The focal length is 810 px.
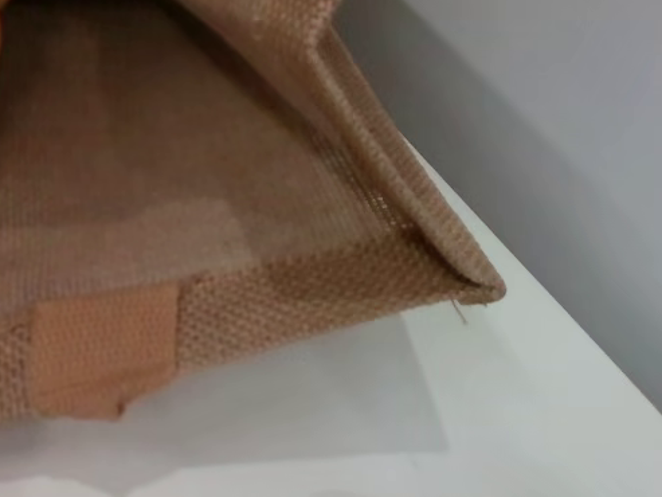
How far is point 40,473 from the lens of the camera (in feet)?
0.61

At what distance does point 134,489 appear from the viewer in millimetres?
190

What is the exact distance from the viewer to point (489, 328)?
254 millimetres

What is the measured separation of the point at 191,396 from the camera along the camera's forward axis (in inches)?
8.22

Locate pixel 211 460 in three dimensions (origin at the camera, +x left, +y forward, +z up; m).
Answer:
(0.029, 0.199, -0.052)

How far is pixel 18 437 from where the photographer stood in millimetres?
189

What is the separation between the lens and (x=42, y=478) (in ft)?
0.61

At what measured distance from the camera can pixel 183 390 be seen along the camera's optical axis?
0.687 ft

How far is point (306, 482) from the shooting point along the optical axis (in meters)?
0.20

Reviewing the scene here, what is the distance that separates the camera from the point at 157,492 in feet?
0.62
